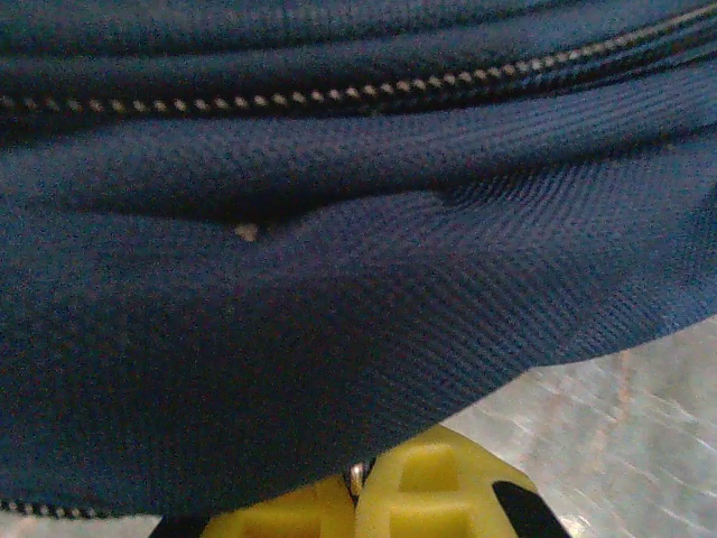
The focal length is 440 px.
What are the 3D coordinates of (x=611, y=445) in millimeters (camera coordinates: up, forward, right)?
(-48, 119, 71)

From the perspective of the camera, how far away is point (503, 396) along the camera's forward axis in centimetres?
12.1

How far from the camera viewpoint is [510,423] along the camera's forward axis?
0.390ft

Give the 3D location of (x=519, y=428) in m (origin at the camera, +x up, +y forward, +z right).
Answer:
(-0.043, 0.119, 0.045)

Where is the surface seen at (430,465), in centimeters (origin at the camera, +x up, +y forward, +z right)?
(-3.2, 7.1, 1.3)

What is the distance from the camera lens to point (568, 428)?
0.120 m

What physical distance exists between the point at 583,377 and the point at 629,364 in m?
0.016

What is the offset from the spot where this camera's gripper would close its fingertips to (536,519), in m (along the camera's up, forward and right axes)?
(0.004, -0.039, 0.022)

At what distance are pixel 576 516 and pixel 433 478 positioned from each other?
6.7 centimetres

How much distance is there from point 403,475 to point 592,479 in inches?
3.00

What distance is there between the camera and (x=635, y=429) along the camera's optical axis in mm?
122

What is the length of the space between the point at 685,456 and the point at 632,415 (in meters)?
0.017

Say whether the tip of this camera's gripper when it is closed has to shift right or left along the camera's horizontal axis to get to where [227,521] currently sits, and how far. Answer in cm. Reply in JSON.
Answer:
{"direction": "left", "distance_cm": 1.7}

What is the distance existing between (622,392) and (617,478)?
0.023 m

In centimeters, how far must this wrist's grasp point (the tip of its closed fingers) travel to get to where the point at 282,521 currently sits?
3.7

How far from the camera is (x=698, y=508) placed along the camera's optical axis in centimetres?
11.6

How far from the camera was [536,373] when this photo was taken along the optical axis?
0.408 feet

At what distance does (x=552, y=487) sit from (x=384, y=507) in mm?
78

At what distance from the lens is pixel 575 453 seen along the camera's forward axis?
118 mm

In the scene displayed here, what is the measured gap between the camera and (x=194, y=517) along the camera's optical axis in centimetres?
5.6

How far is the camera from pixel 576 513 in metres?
0.112
